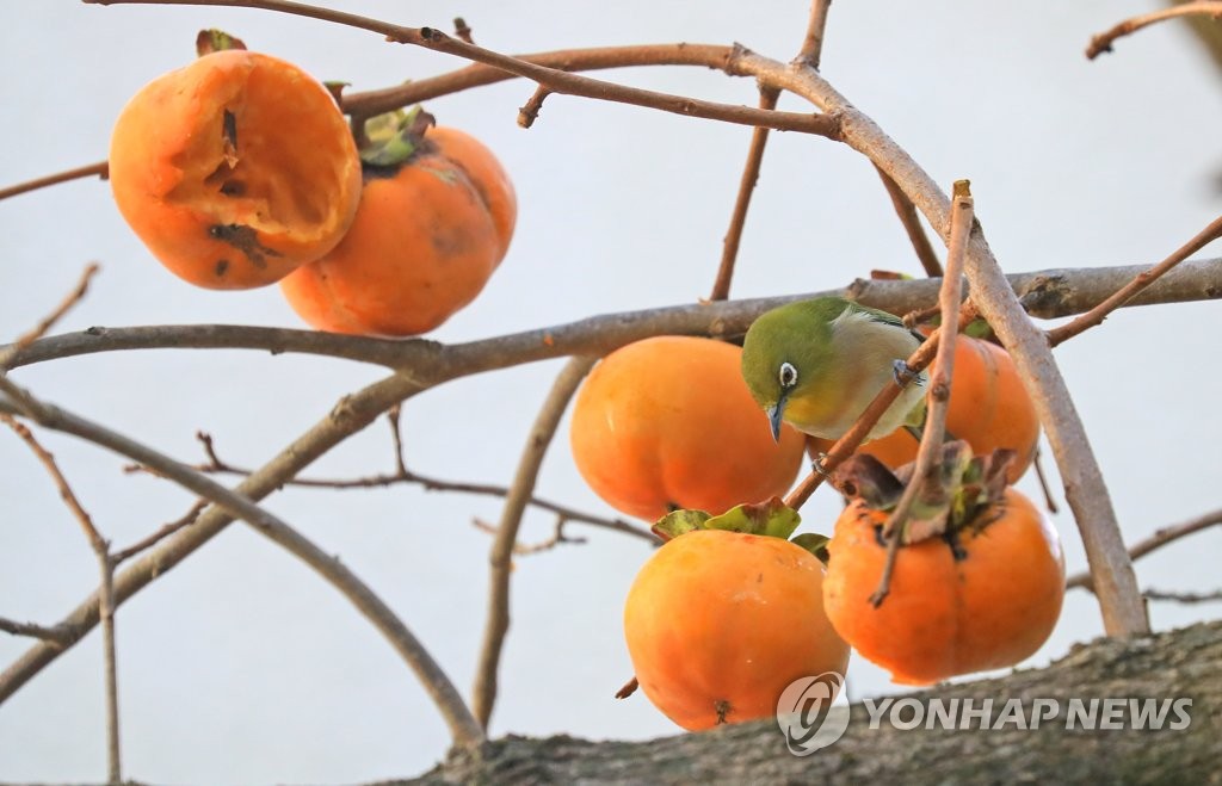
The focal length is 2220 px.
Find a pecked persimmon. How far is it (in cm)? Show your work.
Location: (234, 168)
Opposite edges: (111, 149), (358, 191)
Apparent size = sqrt((358 - 111)^2 + (191 - 149)^2) = 251 px
Real size ≈ 6.4 cm
Depth = focal length * real size / apparent size = 2220 * 6.4 / 251 = 56.6 cm
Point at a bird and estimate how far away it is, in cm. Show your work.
Location: (829, 367)
Opposite edges: (742, 356), (925, 379)
Apparent size = sqrt((925 - 742)^2 + (379 - 356)^2) = 184 px
Real size ≈ 5.3 cm
Depth = focal length * real size / apparent size = 2220 * 5.3 / 184 = 63.9 cm
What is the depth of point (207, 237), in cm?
56.7
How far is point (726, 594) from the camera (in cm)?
45.1
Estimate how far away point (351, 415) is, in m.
0.61
